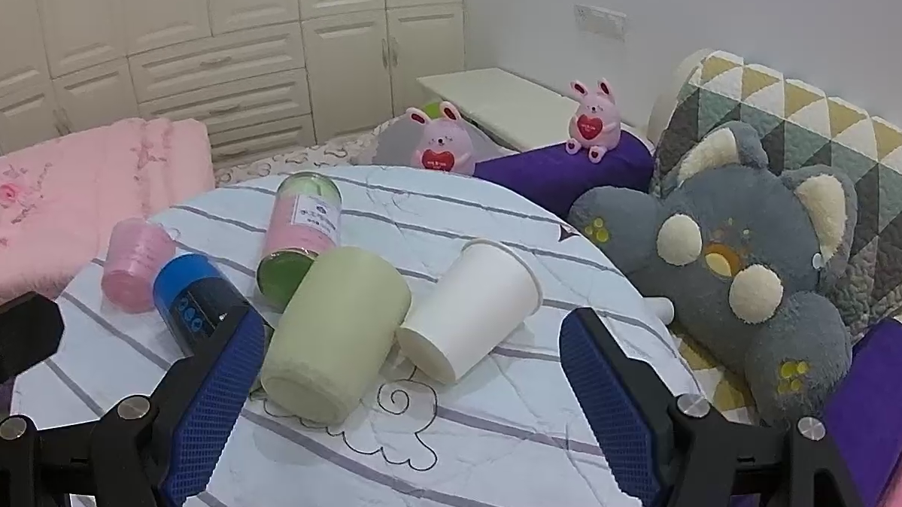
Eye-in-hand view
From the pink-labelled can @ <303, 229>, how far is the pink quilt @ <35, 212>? Around 95.4 cm
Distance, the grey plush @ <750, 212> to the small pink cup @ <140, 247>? Around 84.0 cm
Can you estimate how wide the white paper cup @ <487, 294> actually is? Around 5.7 cm
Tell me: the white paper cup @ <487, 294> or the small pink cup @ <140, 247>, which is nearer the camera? The white paper cup
